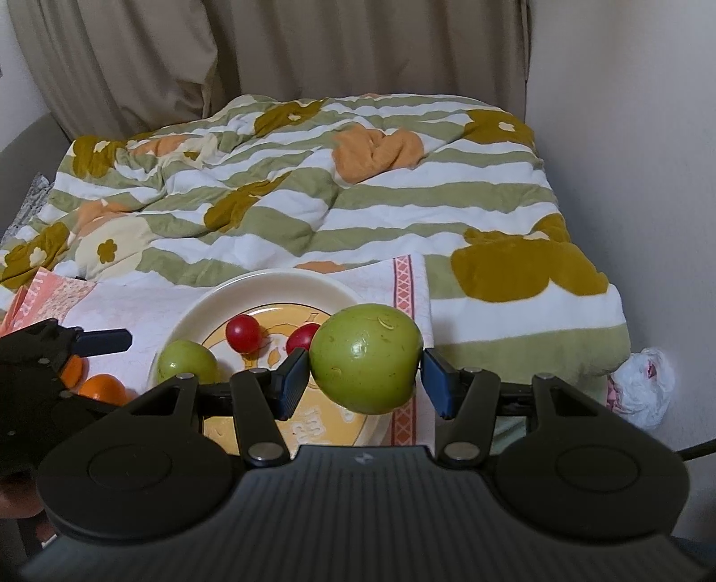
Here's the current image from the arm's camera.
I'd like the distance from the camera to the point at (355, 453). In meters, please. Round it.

0.06 m

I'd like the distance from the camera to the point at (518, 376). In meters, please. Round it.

0.36 m

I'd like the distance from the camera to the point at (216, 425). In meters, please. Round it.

0.23 m

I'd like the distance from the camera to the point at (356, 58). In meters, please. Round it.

1.06 m

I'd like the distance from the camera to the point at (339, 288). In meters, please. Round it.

0.27 m

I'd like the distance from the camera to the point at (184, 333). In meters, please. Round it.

0.26 m

